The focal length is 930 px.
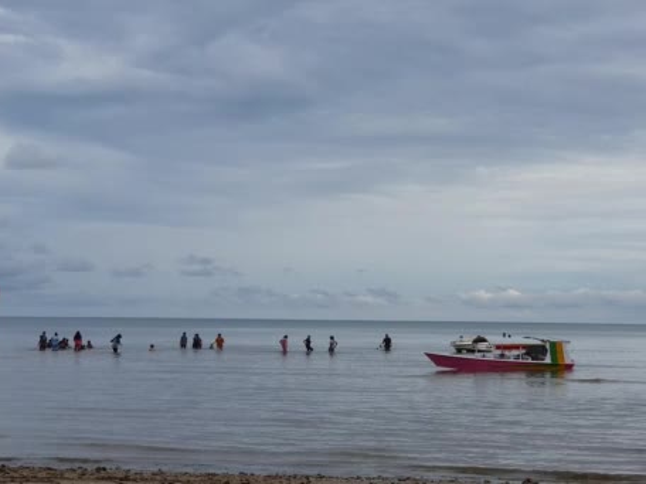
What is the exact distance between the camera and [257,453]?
21.3 m

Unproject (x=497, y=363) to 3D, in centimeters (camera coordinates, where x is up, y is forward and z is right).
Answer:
(-640, 4907, 923)

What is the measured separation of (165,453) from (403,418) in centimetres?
913

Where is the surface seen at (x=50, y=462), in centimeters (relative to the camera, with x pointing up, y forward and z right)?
(-465, 1966, -575)

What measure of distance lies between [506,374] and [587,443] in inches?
980

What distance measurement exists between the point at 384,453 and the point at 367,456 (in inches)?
22.3

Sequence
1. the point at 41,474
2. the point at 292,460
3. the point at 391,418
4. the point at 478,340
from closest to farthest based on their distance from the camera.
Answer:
the point at 41,474, the point at 292,460, the point at 391,418, the point at 478,340

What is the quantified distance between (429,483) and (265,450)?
18.4ft

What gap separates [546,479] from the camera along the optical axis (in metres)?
18.3

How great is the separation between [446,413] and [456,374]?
1821 cm

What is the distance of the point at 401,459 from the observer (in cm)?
2075

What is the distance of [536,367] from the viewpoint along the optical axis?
1949 inches

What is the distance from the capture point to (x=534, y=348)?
5080 centimetres

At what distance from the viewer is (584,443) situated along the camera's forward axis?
23.4m

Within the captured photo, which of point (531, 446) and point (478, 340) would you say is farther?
point (478, 340)

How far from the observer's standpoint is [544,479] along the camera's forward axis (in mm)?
18348

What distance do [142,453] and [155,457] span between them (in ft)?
2.11

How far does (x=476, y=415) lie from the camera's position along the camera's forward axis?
29376 mm

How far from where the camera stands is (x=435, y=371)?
50.1 m

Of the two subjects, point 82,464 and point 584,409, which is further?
point 584,409

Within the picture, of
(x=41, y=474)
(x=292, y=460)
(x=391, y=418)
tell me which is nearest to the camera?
(x=41, y=474)

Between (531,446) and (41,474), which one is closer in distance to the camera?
(41,474)

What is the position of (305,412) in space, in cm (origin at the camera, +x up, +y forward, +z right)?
(-538, 2932, -56)
